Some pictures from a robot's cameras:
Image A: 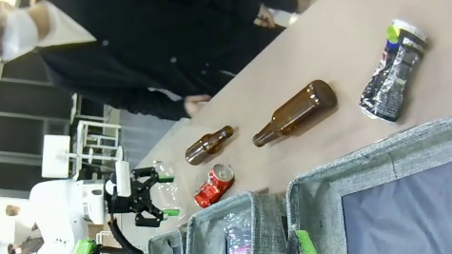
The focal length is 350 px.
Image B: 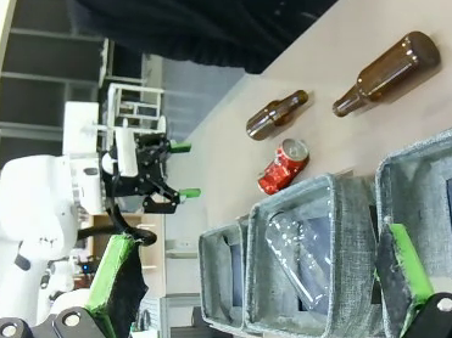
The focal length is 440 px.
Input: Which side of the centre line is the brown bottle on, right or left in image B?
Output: right
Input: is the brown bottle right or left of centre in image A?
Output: right
